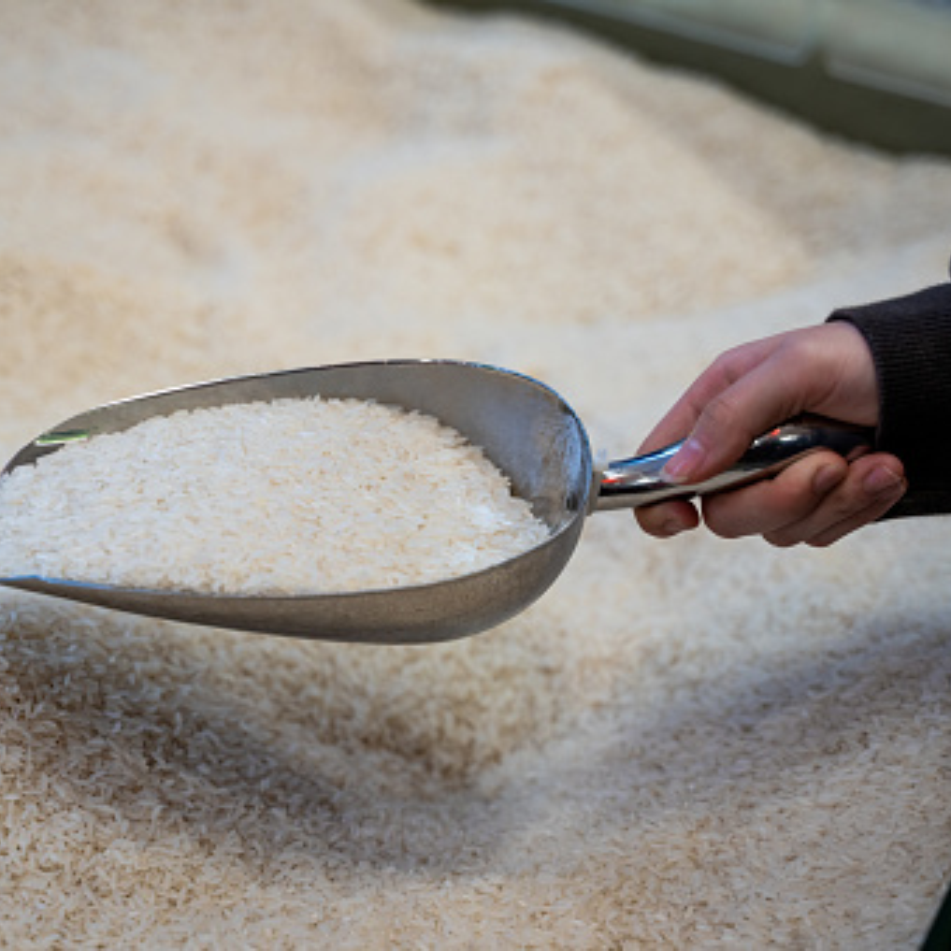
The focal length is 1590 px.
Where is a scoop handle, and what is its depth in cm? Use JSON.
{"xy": [744, 469], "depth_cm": 54.7}
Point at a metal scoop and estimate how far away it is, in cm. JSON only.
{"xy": [489, 427], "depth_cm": 60.0}
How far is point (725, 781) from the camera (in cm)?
57.9
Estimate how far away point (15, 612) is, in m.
0.581
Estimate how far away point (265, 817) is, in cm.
56.3
